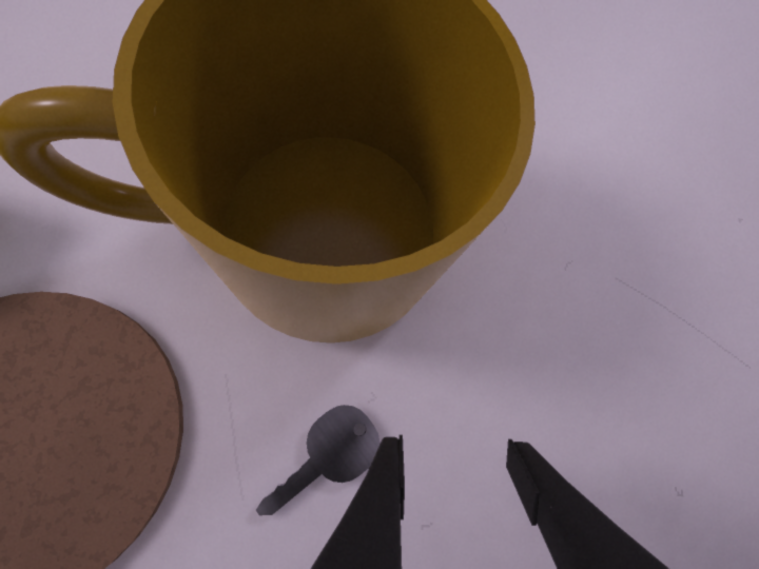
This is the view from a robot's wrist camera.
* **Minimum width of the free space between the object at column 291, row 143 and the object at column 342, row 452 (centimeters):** 2.0
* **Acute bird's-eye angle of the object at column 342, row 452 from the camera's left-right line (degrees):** 38
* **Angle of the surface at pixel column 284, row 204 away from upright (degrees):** 90
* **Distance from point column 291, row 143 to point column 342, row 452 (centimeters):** 10.7
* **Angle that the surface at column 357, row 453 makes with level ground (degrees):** 0
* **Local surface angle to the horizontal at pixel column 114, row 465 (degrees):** 0
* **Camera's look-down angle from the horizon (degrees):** 74
